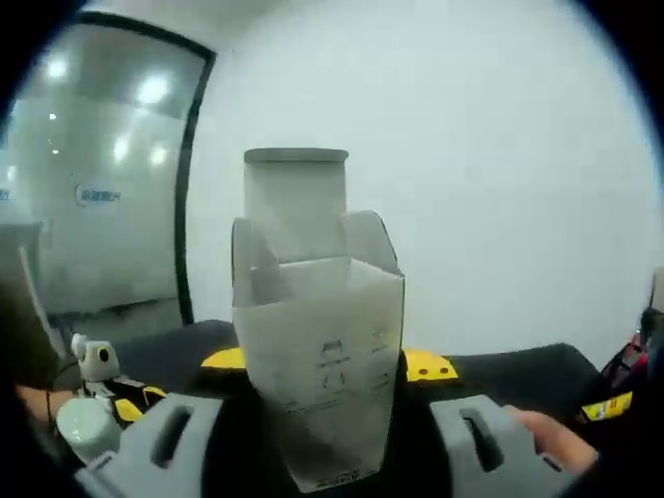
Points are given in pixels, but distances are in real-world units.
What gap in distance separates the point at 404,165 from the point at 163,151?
1.031m

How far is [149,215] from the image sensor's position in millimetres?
714

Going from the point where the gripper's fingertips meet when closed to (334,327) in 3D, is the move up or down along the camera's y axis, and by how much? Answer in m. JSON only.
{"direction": "up", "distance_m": 0.027}

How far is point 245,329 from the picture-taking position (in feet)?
0.224

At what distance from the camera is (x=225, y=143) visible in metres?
0.724

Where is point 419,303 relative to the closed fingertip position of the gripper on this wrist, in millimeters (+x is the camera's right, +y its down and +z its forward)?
(191, 69, 331)

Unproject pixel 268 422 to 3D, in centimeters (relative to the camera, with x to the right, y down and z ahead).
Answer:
(-2.7, 7.6, 7.1)

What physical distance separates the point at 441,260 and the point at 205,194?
2.822 ft

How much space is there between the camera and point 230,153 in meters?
0.707

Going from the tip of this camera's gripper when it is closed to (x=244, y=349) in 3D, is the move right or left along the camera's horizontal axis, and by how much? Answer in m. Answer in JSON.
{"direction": "left", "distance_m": 0.042}

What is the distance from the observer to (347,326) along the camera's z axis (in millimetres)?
78

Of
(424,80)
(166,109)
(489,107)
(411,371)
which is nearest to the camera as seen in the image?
(411,371)

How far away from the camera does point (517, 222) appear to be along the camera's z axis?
0.348 metres

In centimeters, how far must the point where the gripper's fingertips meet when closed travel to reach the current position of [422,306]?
39.0

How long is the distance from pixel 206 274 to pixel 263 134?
579 millimetres

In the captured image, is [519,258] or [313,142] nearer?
[519,258]

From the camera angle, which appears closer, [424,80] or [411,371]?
[411,371]

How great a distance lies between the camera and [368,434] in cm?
8.6

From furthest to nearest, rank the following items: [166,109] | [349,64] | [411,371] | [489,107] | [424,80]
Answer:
1. [166,109]
2. [349,64]
3. [424,80]
4. [489,107]
5. [411,371]

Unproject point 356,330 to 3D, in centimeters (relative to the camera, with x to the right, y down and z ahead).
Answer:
(1.0, 3.1, 7.9)

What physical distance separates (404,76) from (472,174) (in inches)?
12.87

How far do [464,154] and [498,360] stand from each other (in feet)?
1.530

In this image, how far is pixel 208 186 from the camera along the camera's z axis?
2.527 ft

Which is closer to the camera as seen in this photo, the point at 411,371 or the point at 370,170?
the point at 411,371

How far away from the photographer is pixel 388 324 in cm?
8.4

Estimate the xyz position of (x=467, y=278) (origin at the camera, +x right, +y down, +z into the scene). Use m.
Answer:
(0.298, 0.065, 0.409)

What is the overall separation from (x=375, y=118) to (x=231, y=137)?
0.551m
